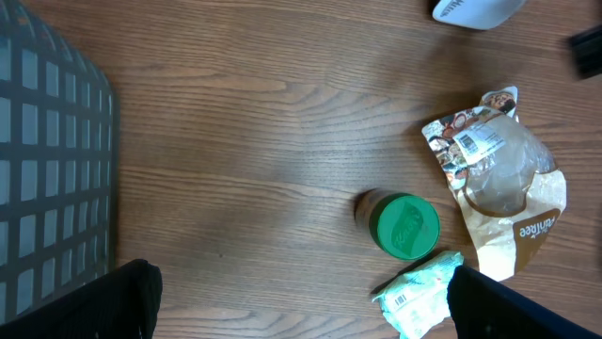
Lining the jaws up with the dark grid basket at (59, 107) requires a translation of 17.8 centimetres to the left and 1.6 centimetres up.
In the left-right direction, the packet at (506, 183) is displaced from the claw by 24.1 centimetres to the right.
The camera sees the dark grid basket at a depth of 22.2 centimetres.
The distance from the camera to the packet at (506, 183) is 35.8 centimetres.
